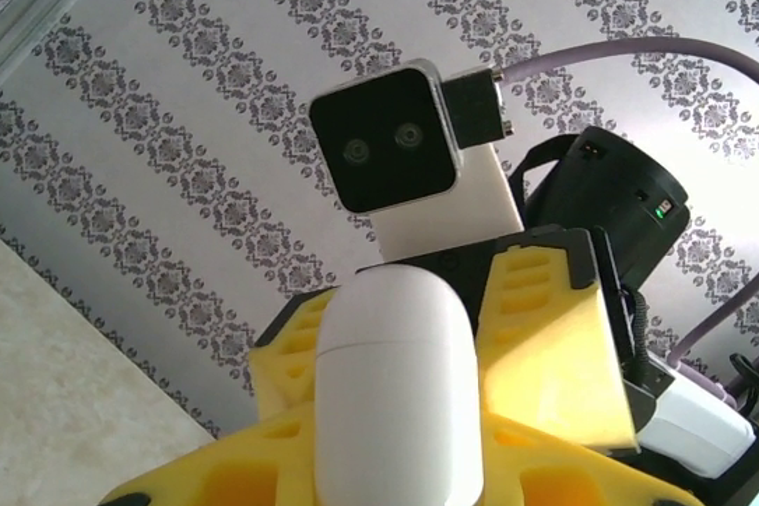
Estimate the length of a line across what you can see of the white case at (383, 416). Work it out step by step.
Actual size ≈ 2.1 cm
Edge pixels: (315, 416), (480, 416)
Apparent size = 480 - 315 = 165 px
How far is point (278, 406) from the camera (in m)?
0.12
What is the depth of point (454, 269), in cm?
18.0
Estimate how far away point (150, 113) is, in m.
0.71
